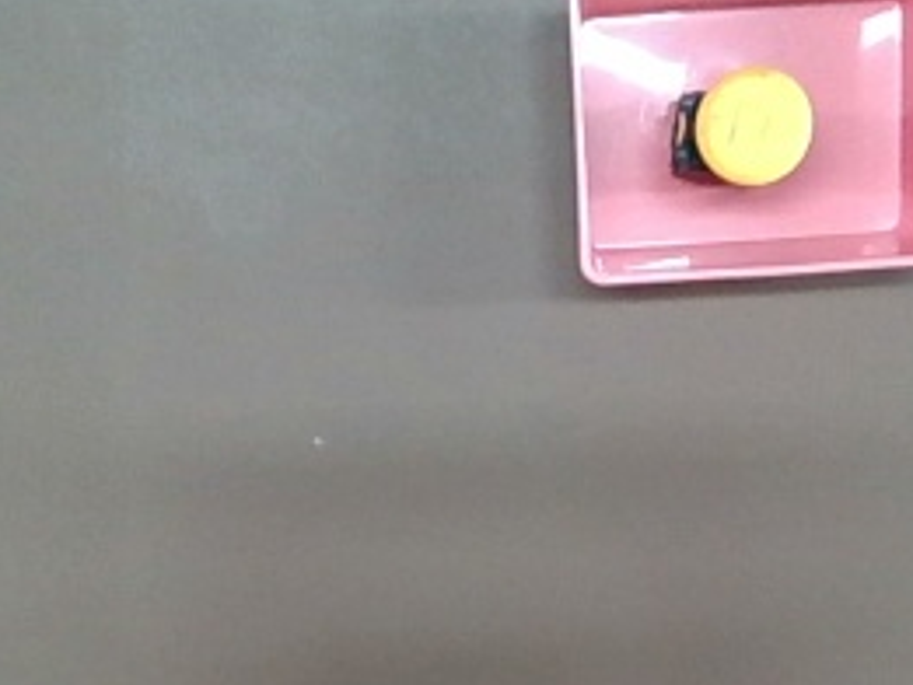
Which side edge of the image is the yellow button near column 750, row 127 not close to, left or right?
Options: left | right
=> left
Starting from the centre of the picture, which direction leads away from the yellow button near column 750, row 127, left or right?
Options: right | left
=> left
If a camera's view just spans the pink bin near column 876, row 22, would the yellow button near column 750, row 127 at that same distance fit inside it too?
Options: no | yes
=> yes
